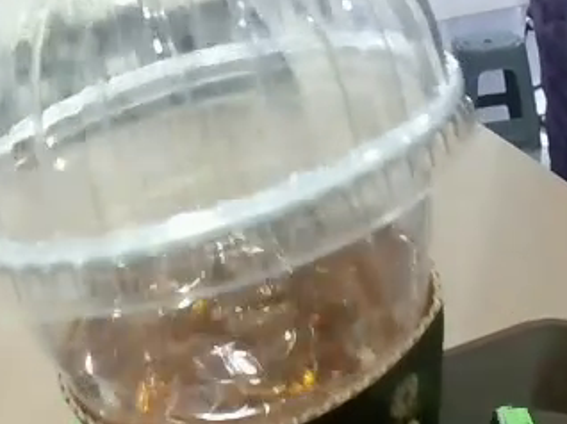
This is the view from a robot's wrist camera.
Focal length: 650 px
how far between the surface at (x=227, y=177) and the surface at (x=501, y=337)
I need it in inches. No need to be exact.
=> Best guess: 7 inches.
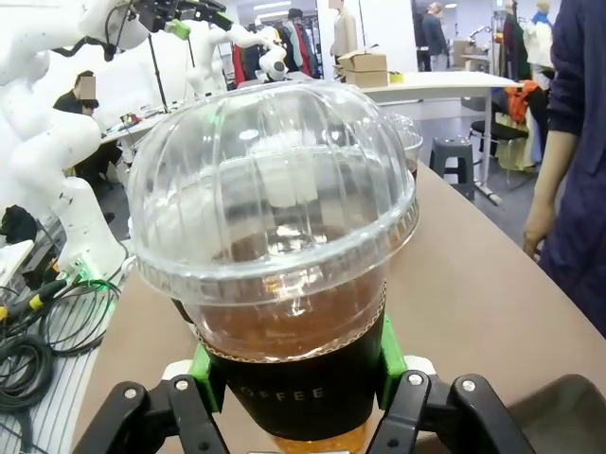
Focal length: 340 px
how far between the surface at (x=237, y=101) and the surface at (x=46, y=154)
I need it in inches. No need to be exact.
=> Best guess: 29 inches.
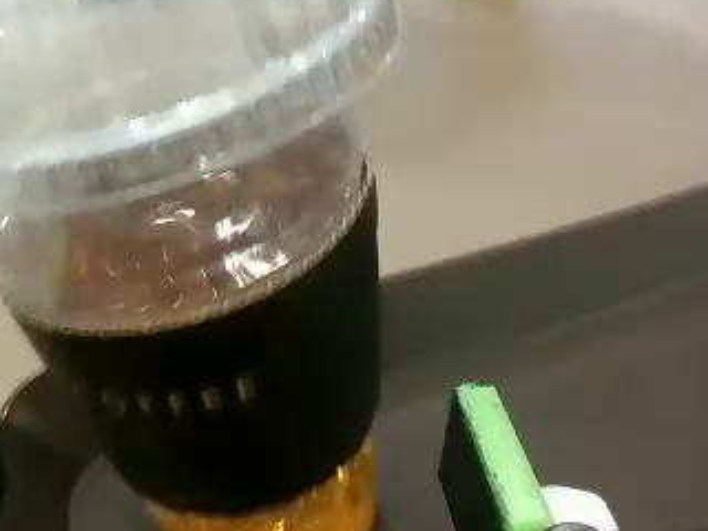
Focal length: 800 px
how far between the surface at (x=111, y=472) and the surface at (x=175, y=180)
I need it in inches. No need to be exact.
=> Best guess: 7 inches.
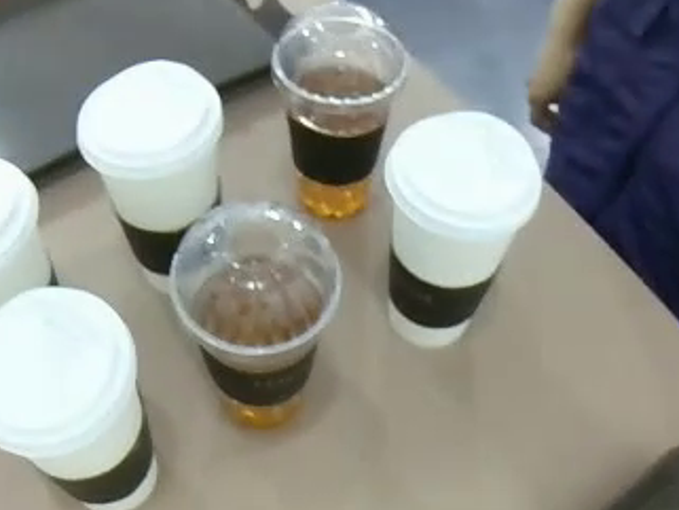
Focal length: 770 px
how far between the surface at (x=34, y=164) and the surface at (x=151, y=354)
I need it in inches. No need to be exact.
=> Best guess: 8 inches.
